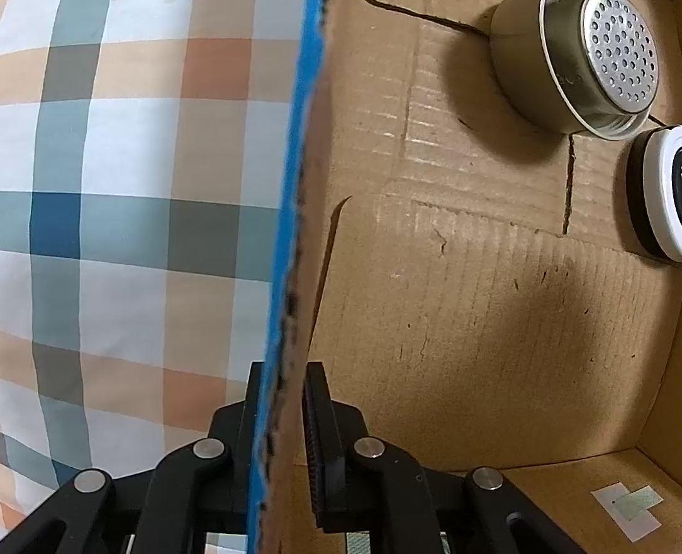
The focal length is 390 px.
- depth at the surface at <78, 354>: 0.154 m
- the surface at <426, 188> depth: 0.158 m
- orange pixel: Not found
